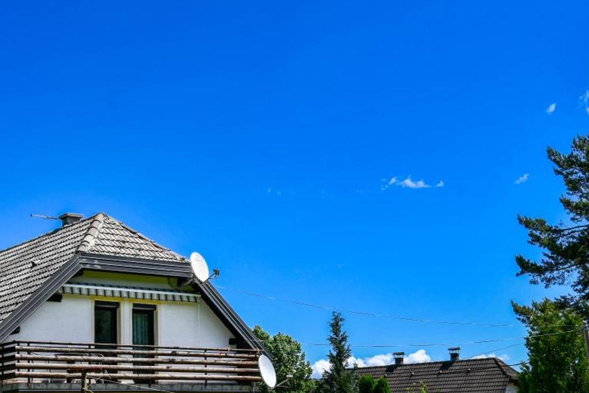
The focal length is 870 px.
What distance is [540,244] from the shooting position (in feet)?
147

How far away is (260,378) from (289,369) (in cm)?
2605

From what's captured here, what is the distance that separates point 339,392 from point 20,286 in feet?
71.8

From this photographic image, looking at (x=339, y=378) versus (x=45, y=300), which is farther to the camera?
(x=339, y=378)

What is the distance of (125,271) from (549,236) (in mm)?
25929

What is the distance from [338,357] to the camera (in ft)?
143

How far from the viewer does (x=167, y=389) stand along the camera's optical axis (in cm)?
2502

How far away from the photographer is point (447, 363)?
176 ft

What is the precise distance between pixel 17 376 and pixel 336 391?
78.0ft

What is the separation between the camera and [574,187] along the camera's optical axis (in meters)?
45.1

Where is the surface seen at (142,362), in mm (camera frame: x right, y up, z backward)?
(-4387, -4786, -24751)

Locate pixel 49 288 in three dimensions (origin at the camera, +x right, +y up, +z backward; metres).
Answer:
(-6.73, -2.52, -23.43)

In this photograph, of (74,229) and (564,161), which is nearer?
(74,229)

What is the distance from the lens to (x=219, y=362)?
26405 mm

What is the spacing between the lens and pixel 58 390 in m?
22.5

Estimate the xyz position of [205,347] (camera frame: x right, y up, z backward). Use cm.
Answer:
(-279, -473, -2711)

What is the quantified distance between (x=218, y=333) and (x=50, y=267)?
586 cm

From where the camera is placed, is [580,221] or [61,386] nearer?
[61,386]

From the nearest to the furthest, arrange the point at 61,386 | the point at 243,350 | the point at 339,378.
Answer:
the point at 61,386 → the point at 243,350 → the point at 339,378

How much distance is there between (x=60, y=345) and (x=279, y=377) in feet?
99.6

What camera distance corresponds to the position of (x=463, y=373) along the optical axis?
169ft

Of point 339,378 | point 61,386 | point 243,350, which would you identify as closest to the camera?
point 61,386

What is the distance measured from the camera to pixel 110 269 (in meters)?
24.9
